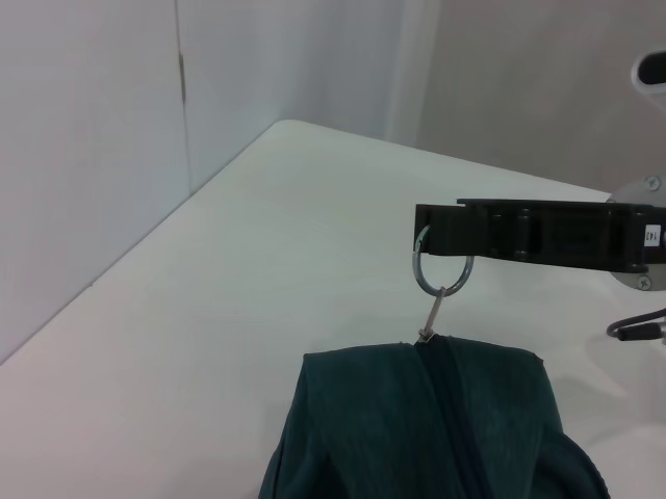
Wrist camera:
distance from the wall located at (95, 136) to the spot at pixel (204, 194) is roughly 19.7 cm
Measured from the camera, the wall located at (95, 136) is 48.0 cm away.
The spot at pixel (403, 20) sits 116.5 cm from the camera.
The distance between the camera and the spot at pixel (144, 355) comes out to 48.9 cm.
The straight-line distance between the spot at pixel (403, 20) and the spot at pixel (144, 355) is 88.8 cm.
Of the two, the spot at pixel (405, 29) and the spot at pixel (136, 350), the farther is the spot at pixel (405, 29).
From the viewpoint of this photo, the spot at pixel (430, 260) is 61.6 cm away.
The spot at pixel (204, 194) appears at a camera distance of 67.0 cm.
